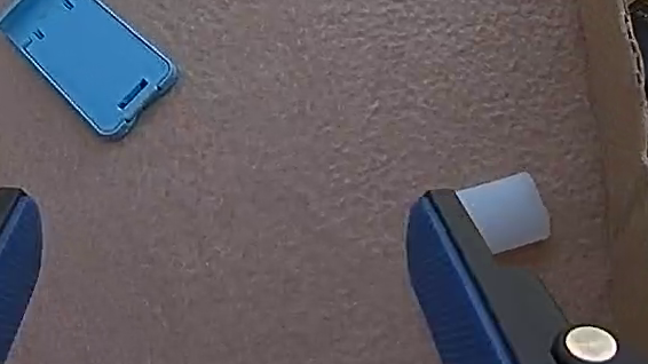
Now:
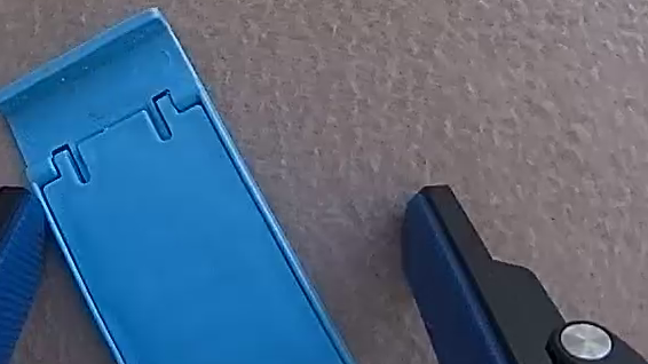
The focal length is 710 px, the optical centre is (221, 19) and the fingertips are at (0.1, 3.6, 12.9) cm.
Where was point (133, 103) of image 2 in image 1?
[58, 2]
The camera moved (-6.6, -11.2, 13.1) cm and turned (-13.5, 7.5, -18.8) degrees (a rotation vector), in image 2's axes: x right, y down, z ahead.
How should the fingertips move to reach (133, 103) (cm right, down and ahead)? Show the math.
Match in image 1: (58, 2)
Lens distortion: small
Without the rotation = (58, 2) rotated by (13.5, -7.5, 18.8) degrees = (-7, -244)
Shift in y = -244 - 103 = -347 px
Pixels from centre = -244 - 19 = -263 px
Depth = (focal length × move down - pixels from centre × move ahead) / shift = (710 × (-11.2) - (-263) × 13.1) / (-347) = (-7952 - (-3445.3)) / (-347) = -4506.7 / (-347) = 13.0 cm
Right of the camera = (x - centre x) × depth / focal length = (133 - 221) × 13.0 / 710 = -1.6 cm
Down from the camera = (y - centre y) × depth / focal length = (103 - 19) × 13.0 / 710 = 1.5 cm
From the fingertips = (right, down, depth) - fingertips = (-1.6, 1.5, 13.0) - (0.1, 3.6, 12.9) = (-1.7, -2.1, 0.1) cm
Is that point where the fingertips would close? no
